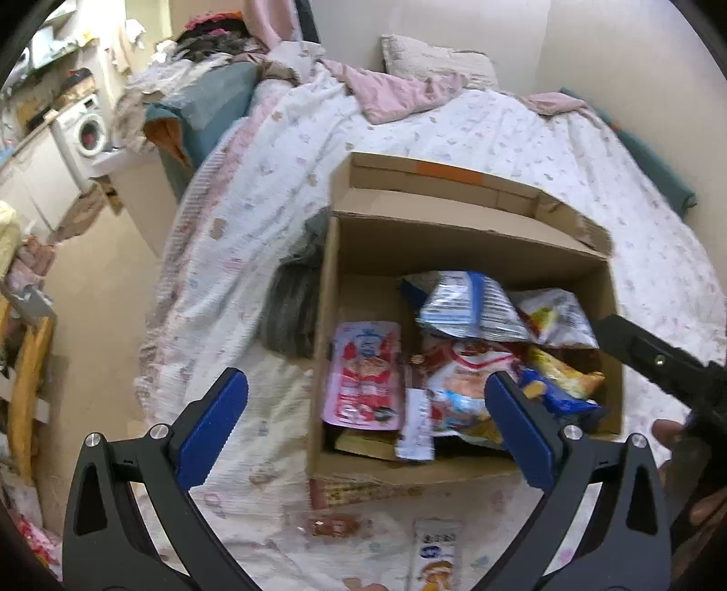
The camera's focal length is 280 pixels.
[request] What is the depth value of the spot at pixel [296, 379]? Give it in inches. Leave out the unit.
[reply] 10.4
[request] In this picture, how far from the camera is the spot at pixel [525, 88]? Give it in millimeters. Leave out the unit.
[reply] 1140
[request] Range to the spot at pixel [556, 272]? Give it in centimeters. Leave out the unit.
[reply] 24.4
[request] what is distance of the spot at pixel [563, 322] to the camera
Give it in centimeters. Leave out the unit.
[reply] 21.7
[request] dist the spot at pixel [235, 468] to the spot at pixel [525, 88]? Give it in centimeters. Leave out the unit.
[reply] 198.8
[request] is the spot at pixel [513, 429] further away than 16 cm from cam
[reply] No.
